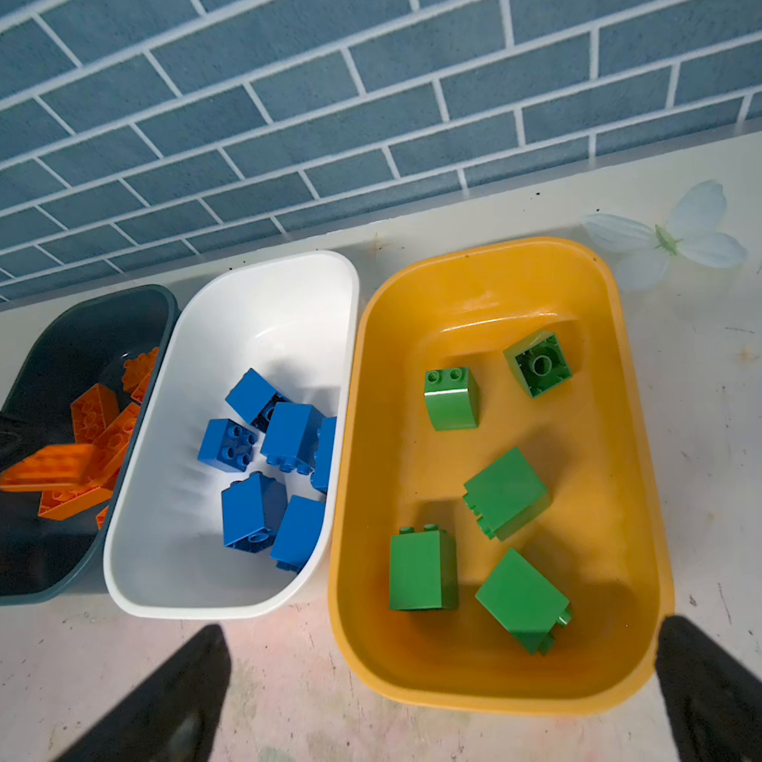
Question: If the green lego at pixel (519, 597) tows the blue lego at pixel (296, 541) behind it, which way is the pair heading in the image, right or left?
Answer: Right.

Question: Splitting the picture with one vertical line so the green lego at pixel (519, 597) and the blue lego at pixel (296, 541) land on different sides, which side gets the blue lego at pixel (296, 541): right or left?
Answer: Left.

